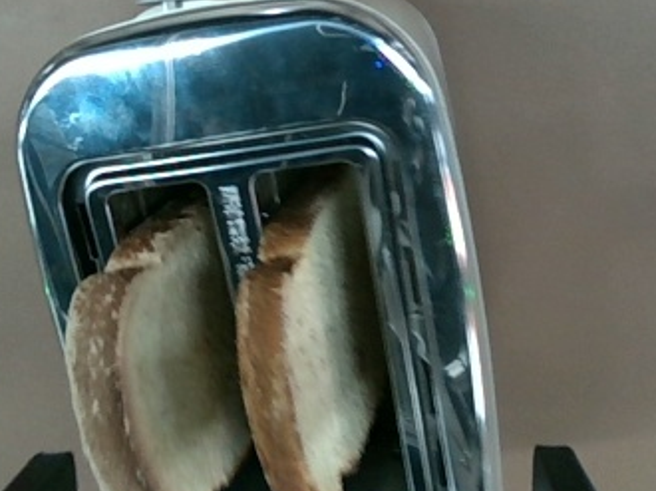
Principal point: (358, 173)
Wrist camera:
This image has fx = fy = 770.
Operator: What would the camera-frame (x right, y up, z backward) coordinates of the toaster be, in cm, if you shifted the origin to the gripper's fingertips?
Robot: (-4.0, 8.7, -8.7)
